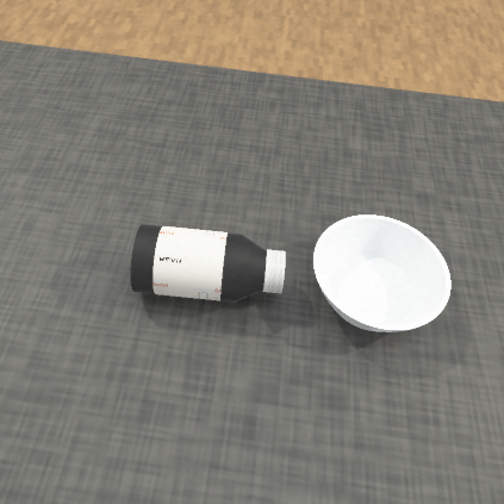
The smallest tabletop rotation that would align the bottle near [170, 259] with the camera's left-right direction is 4°.
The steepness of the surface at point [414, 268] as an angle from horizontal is 63°.
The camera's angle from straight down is 35°.
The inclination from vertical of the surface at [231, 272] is 48°.
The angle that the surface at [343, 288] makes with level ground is 0°.
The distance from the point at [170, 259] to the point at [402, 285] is 7 in.
